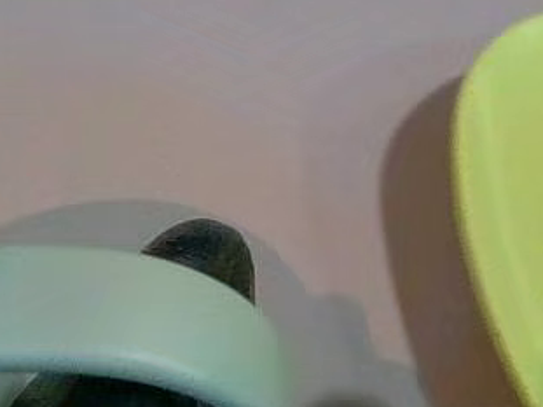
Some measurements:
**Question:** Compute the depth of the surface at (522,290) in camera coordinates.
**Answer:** 13.1 centimetres.

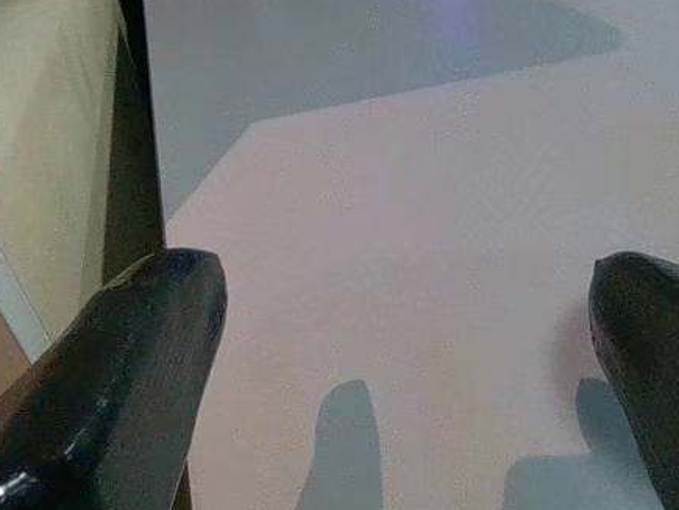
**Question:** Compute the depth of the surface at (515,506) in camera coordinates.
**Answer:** 17.0 centimetres.

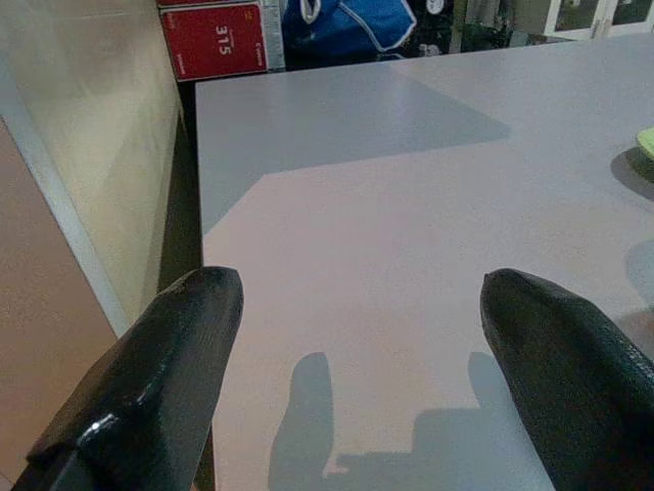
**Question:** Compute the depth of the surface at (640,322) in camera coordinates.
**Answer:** 20.2 centimetres.

